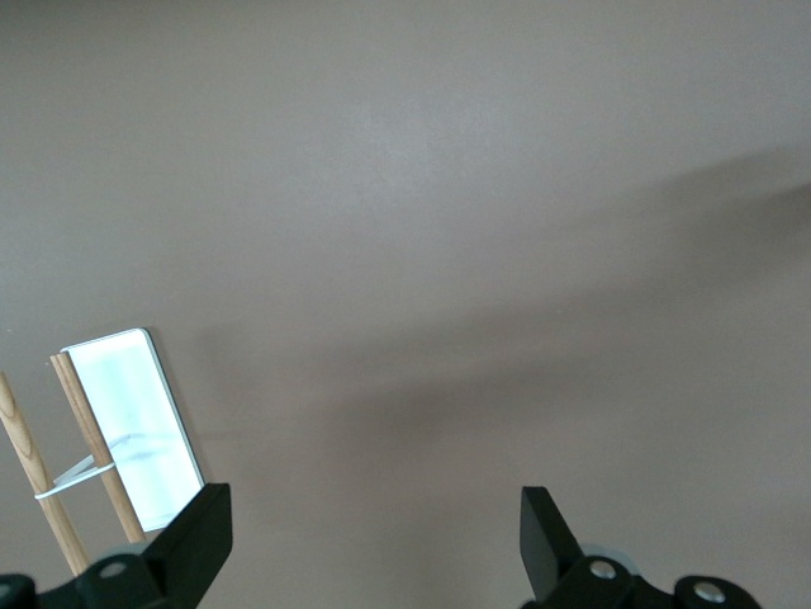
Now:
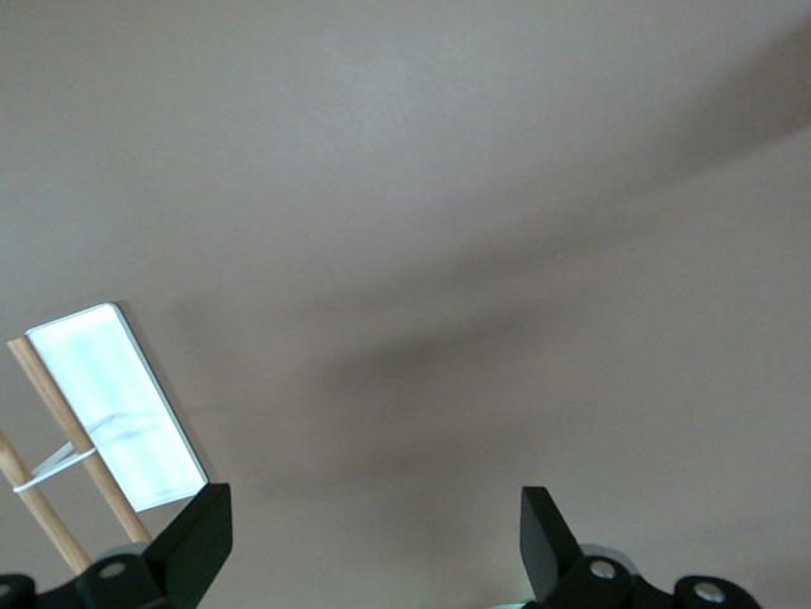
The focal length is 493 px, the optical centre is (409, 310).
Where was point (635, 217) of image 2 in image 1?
[630, 281]
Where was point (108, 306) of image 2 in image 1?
[139, 331]
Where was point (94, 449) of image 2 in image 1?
[113, 464]
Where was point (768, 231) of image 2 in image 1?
[752, 301]
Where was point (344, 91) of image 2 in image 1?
[373, 154]
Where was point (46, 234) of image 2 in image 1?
[92, 261]
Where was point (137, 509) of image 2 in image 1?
[145, 528]
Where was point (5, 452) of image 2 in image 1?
[33, 459]
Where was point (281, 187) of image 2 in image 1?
[310, 233]
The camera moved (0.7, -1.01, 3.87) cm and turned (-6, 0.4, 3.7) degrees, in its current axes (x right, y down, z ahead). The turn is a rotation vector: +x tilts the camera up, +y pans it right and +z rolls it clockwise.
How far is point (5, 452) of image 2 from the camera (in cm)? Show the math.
In image 1: (33, 459)
Lens distortion: small
With the camera's turn undone = (33, 459) rotated by (6, -0.4, -3.7) degrees = (47, 428)
Shift in x = 47 − 5 = 42 px
Pixels from centre = 47 − 409 = -362 px
Depth = (focal length × move right − pixels from centre × move ahead) / shift = (493 × 0.7 − (-362) × 3.87) / 42 = (345.1 − (-1400.94)) / 42 = 1746.04 / 42 = 41.6 cm
